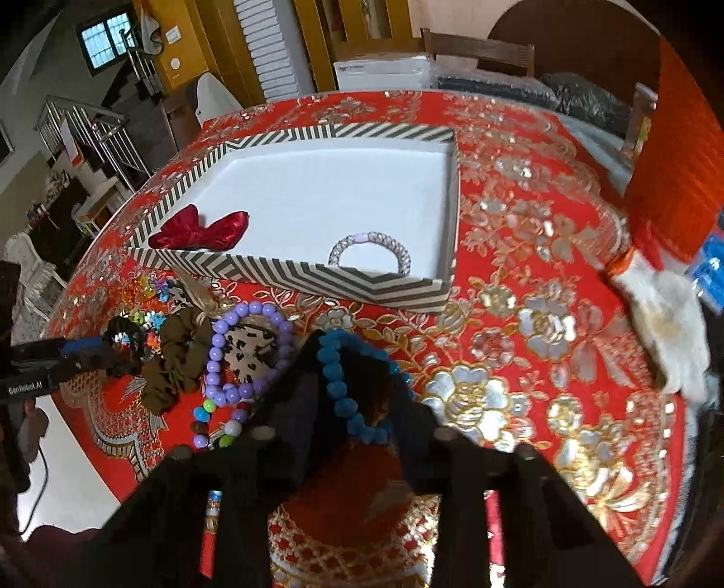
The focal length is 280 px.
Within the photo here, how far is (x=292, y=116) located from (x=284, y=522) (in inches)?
24.17

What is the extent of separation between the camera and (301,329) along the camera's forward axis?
0.183 metres

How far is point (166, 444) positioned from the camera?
0.148 meters

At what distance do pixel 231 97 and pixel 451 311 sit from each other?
1.322 m

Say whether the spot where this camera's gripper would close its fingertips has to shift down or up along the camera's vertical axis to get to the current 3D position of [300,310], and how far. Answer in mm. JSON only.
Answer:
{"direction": "up", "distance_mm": 36}

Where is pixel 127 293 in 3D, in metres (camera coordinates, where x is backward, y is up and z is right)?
(-0.246, 0.019, -0.258)

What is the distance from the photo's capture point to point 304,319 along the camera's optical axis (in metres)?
0.186

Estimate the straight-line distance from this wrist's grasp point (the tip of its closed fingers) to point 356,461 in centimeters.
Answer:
4.4

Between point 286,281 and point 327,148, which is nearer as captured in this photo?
point 286,281

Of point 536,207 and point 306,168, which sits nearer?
point 536,207

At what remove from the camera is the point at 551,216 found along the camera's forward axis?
204 millimetres

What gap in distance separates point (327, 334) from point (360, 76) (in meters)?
0.750

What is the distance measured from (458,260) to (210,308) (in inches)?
7.30

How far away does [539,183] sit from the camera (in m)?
0.233

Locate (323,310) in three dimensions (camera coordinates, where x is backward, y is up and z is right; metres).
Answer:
(-0.187, -0.001, -0.017)

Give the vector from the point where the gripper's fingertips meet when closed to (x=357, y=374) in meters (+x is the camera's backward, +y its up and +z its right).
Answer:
(-0.003, 0.005, 0.003)

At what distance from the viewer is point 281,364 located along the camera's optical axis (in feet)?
0.519

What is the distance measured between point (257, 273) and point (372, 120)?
345mm

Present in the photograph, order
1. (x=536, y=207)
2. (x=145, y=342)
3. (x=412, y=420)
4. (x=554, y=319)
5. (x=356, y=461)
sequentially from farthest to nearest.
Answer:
1. (x=536, y=207)
2. (x=145, y=342)
3. (x=554, y=319)
4. (x=356, y=461)
5. (x=412, y=420)

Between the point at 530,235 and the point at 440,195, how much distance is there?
91 mm

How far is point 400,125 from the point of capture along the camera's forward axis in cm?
26.2

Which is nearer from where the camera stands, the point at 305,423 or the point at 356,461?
the point at 305,423

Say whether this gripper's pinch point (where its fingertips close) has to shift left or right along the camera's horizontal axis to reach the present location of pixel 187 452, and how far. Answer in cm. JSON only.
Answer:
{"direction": "left", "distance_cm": 4.9}

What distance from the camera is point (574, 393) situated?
0.125m

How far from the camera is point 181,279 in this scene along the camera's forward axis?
0.189 meters

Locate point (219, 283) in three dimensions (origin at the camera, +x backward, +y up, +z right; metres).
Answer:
(-0.220, 0.022, -0.112)

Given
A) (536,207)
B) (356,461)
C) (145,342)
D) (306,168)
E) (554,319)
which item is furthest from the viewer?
(306,168)
